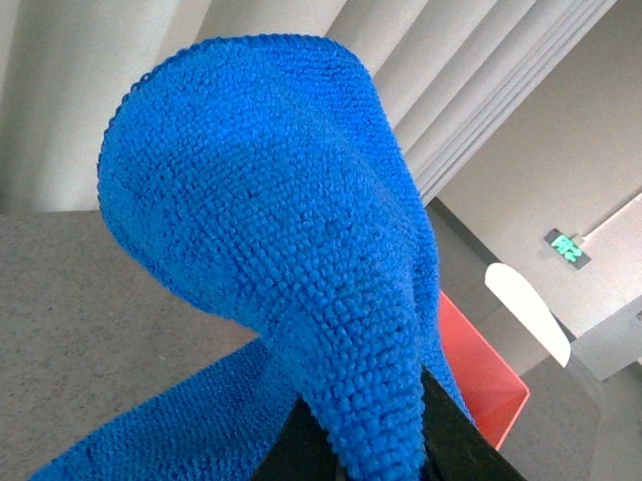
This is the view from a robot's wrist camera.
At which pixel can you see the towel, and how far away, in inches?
x=262, y=225, 3.4 inches
